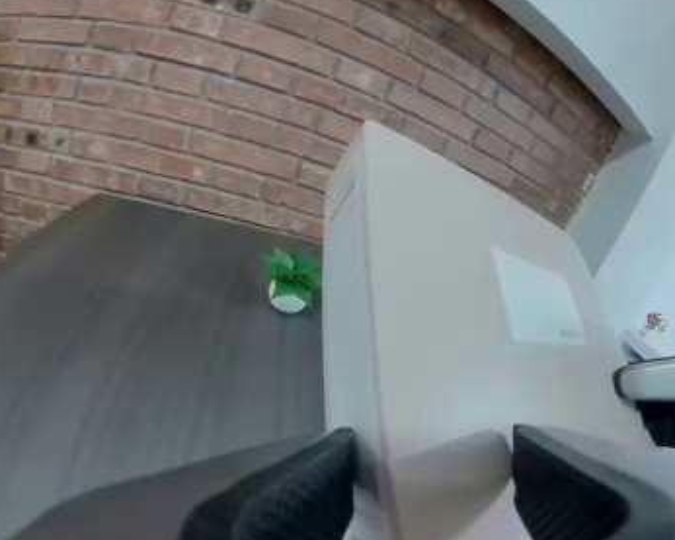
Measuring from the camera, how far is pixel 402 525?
0.064 meters

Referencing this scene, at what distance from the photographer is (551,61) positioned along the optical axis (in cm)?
53.4

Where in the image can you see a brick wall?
(196, 39)

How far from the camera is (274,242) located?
0.672m

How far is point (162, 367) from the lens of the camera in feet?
1.062

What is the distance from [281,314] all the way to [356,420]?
1.263 ft

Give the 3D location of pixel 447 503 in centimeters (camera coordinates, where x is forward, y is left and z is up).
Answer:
(6.9, -2.8, -7.1)

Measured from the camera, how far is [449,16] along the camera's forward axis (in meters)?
0.504

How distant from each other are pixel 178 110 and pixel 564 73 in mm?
934

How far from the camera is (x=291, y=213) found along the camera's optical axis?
713 mm

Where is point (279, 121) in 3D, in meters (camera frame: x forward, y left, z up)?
(0.614, 0.133, 0.312)

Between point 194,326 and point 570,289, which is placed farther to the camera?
point 194,326

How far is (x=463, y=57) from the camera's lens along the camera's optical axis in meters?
0.549

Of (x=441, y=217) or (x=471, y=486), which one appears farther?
(x=441, y=217)

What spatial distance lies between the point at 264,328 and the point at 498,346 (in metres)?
0.372

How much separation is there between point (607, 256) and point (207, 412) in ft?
3.172

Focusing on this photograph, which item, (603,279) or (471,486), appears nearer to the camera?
(471,486)

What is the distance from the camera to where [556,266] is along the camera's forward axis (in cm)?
12.6

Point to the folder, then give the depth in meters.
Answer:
(447, 371), 0.090 meters
